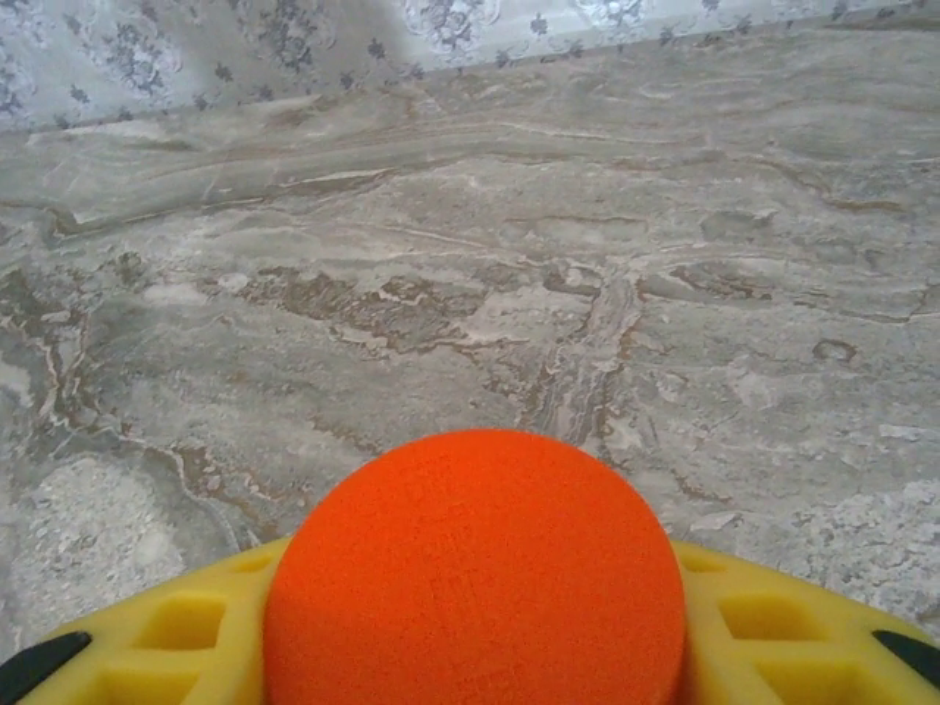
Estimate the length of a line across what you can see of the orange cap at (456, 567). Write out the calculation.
Physical size: about 4.9 cm
Endpoints: (279, 567), (677, 567)
Size in pixels = 677 - 279 = 398 px
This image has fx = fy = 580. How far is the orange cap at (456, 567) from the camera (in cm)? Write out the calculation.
Distance = focal length * physical size / size in pixels = 580 * 4.9 / 398 = 7.1 cm
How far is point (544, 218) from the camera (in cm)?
28.5
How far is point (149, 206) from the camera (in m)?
0.34
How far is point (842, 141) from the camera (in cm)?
29.1
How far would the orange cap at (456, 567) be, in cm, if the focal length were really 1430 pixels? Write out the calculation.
Distance = focal length * physical size / size in pixels = 1430 * 4.9 / 398 = 17.6 cm
